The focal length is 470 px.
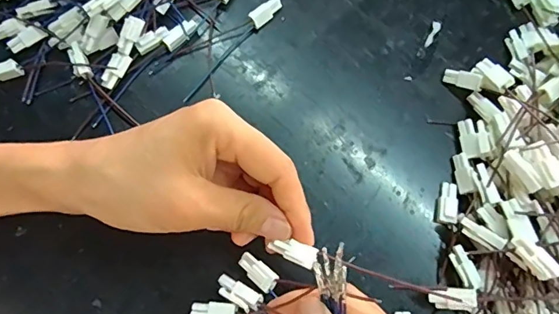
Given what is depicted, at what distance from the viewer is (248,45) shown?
321mm

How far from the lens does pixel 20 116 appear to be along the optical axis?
301mm

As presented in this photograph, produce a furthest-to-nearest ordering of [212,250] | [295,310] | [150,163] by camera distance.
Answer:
[212,250] → [295,310] → [150,163]

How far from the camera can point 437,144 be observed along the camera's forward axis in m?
0.305

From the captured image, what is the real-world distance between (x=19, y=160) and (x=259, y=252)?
13.6cm

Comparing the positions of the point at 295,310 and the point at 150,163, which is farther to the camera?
the point at 295,310

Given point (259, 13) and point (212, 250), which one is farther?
point (259, 13)

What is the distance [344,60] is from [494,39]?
0.357 ft

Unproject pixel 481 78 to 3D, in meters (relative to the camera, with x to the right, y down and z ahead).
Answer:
(0.130, -0.050, 0.297)

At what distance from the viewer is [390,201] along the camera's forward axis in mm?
295

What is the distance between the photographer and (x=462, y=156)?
295 mm

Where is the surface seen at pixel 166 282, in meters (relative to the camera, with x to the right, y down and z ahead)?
(-0.067, 0.073, 0.278)

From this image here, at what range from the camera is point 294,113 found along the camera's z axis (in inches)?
12.15

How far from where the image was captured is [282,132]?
30.6cm

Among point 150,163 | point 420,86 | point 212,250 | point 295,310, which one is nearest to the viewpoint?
point 150,163

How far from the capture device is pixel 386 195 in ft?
0.971

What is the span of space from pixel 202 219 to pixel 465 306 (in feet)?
0.503

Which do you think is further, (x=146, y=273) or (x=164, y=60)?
(x=164, y=60)

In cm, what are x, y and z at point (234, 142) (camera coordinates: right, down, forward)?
(-2.1, -0.7, 21.7)

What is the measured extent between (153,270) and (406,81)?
0.665ft

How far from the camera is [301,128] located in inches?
12.05

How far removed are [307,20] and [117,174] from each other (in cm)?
18.1

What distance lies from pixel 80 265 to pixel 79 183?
0.288 feet
